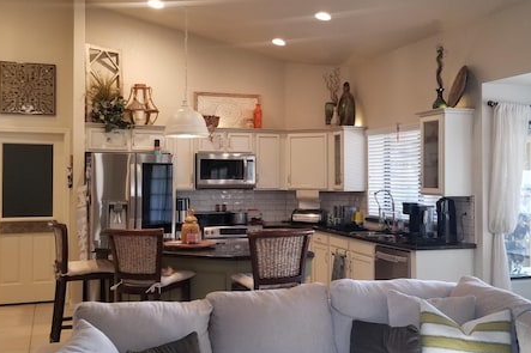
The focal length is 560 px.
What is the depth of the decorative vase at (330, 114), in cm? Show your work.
Edges: (331, 100), (329, 125)
Actual size ≈ 32.1 cm
Size in the image = √((331 - 329)² + (125 - 100)²) = 25 px
Distance from the camera = focal length × actual size / size in the image = 560 × 32.1 / 25 = 719.0 cm
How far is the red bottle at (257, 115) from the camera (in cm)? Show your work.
Edges: (257, 102), (257, 128)
Actual size ≈ 34.8 cm
Size in the image = 128 - 102 = 26 px
Distance from the camera = focal length × actual size / size in the image = 560 × 34.8 / 26 = 749.5 cm
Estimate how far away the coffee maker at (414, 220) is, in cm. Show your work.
Edges: (415, 202), (415, 237)
Actual size ≈ 35.0 cm
Size in the image = 237 - 202 = 35 px
Distance from the camera = focal length × actual size / size in the image = 560 × 35.0 / 35 = 560.0 cm
